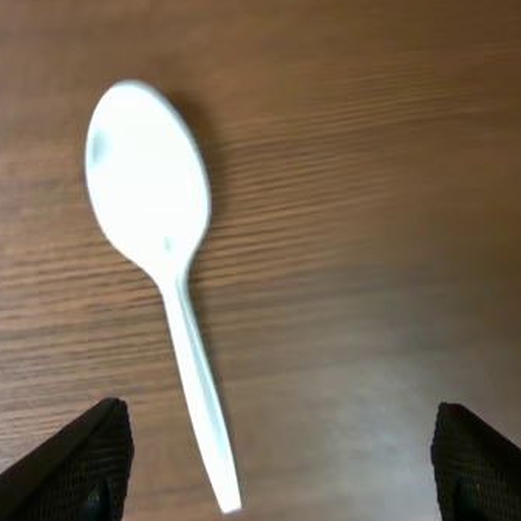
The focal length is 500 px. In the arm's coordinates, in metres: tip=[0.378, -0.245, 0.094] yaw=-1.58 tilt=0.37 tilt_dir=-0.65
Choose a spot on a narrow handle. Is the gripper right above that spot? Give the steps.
Narrow handle: pixel (187, 345)
Where the gripper would land: (223, 298)
Error right in the picture ≈ -0.014 m
Error up in the picture ≈ -0.016 m
Picture right, in the arm's axes = (cos(yaw), sin(yaw)) = (cos(-1.58), sin(-1.58)) = (-0.009, -1.000)
Picture up, in the arm's axes = (-sin(yaw), cos(yaw)) = (1.000, -0.009)
Move = error right * picture right + error up * picture up = -0.014 * (-0.009, -1.000) + (-0.016) * (1.000, -0.009) = (-0.016, 0.014) m
Goal = tip + move = (0.378, -0.245) + (-0.016, 0.014) = (0.362, -0.231) m
Distance to move = sqrt((-0.016)^2 + 0.014^2) = 0.021 m
Lined up (within 0.02 m)? 0.021 >= 0.02, so no
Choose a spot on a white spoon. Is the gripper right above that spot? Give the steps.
White spoon: pixel (147, 175)
Where the gripper would land: (223, 298)
Error right in the picture ≈ -0.026 m
Error up in the picture ≈ 0.047 m
Picture right, in the arm's axes = (cos(yaw), sin(yaw)) = (cos(-1.58), sin(-1.58)) = (-0.009, -1.000)
Picture up, in the arm's axes = (-sin(yaw), cos(yaw)) = (1.000, -0.009)
Move = error right * picture right + error up * picture up = -0.026 * (-0.009, -1.000) + 0.047 * (1.000, -0.009) = (0.047, 0.026) m
Goal = tip + move = (0.378, -0.245) + (0.047, 0.026) = (0.425, -0.219) m
Distance to move = sqrt(0.047^2 + 0.026^2) = 0.054 m
Lined up (within 0.02 m)? 0.054 >= 0.02, so no
